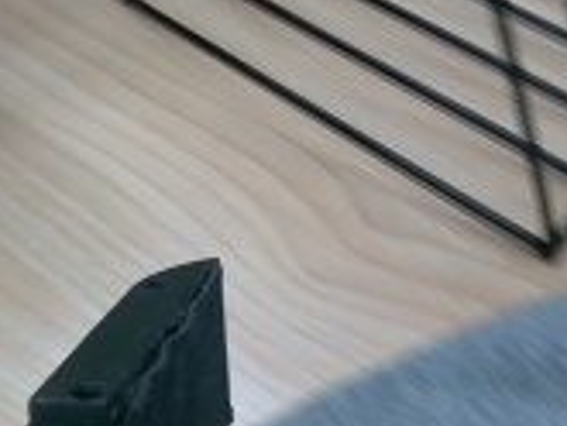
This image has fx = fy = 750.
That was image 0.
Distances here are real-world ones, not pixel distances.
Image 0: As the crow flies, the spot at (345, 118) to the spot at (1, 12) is one hundred thirty-nine millimetres.
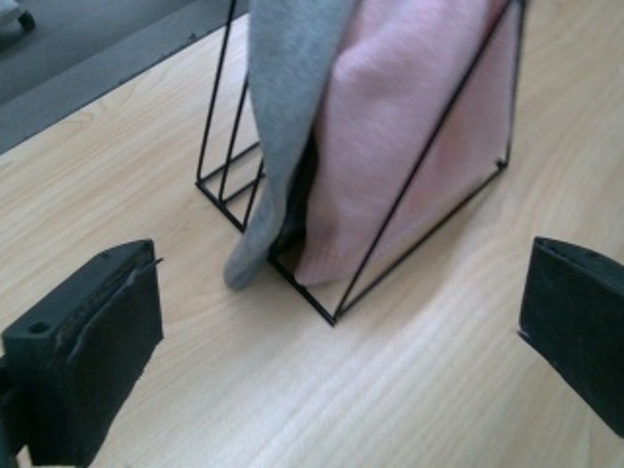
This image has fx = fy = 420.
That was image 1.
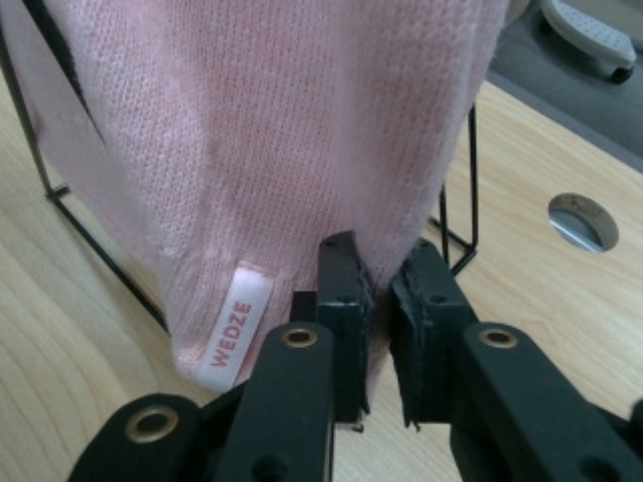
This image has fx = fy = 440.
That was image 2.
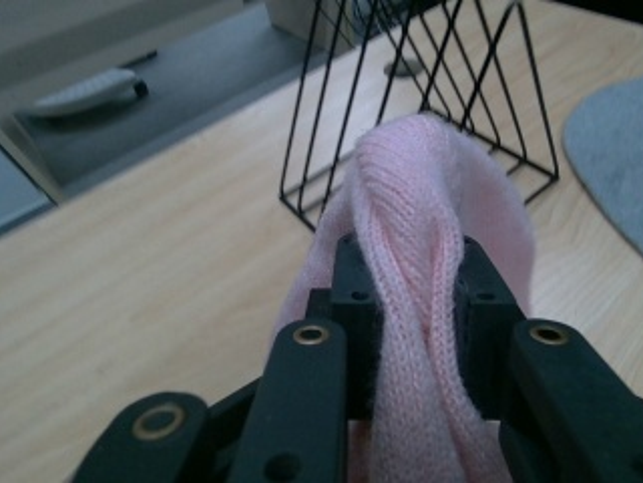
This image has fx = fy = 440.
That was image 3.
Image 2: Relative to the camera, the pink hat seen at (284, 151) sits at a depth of one hundred fourteen millimetres.
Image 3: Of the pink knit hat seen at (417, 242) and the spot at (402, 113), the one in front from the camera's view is the pink knit hat seen at (417, 242).
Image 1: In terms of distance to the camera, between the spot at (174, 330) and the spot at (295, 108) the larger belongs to the spot at (174, 330).
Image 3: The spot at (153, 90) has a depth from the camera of one thousand eight hundred one millimetres.
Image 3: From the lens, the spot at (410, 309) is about eighty-five millimetres away.
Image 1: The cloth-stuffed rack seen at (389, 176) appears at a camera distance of two hundred two millimetres.
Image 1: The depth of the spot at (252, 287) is two hundred ninety millimetres.
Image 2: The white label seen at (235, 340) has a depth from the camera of one hundred forty-seven millimetres.
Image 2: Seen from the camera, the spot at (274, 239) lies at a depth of one hundred thirty-one millimetres.
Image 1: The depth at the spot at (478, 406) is two hundred forty-seven millimetres.
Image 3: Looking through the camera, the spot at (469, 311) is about seventy-nine millimetres away.
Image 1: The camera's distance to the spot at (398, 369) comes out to two hundred fifty-nine millimetres.
